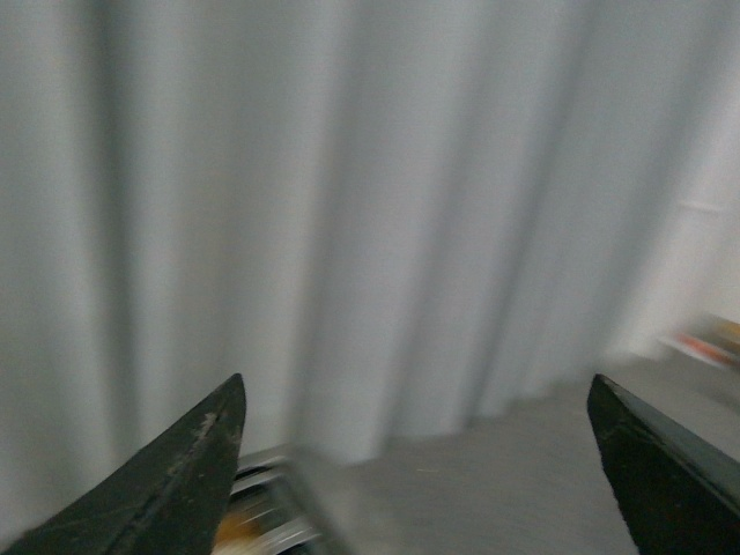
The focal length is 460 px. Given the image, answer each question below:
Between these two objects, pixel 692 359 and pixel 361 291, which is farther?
pixel 692 359

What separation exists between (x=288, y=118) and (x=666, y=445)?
1.195 ft

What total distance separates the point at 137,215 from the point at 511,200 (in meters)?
0.421

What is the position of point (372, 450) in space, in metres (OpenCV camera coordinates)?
(0.003, 0.224, 0.615)

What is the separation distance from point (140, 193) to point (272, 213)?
0.105 metres

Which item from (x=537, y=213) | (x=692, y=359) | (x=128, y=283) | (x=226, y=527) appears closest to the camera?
(x=226, y=527)

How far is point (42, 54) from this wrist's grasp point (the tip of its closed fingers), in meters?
0.328

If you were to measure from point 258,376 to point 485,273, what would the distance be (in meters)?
0.313

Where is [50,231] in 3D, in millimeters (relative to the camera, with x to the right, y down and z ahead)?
(-224, -36, 319)

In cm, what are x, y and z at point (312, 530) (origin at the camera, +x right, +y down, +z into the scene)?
(-3.7, 16.0, 29.5)

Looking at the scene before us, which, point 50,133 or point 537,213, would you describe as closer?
point 50,133

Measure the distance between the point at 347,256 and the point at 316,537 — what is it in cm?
27.8

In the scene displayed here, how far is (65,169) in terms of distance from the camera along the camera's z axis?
314 mm

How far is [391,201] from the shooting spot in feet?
1.531

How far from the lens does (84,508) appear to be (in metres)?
0.062

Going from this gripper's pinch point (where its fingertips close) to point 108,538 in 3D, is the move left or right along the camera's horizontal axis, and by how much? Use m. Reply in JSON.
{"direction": "left", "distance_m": 0.041}

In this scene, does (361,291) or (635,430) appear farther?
(361,291)

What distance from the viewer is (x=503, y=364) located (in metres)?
0.721

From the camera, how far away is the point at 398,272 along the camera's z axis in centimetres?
49.7

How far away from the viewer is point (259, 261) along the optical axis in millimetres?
424

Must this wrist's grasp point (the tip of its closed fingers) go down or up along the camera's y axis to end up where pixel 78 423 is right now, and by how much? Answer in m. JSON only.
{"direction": "down", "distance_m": 0.098}

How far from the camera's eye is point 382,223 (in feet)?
1.561

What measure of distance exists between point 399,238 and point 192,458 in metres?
0.417

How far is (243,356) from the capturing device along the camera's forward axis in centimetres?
46.0

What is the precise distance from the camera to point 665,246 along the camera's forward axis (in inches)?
36.30

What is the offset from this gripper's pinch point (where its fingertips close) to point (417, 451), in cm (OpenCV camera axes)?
(6.0, 21.9, 55.8)

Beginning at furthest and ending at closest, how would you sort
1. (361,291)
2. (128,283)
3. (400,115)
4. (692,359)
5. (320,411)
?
(692,359), (320,411), (361,291), (400,115), (128,283)
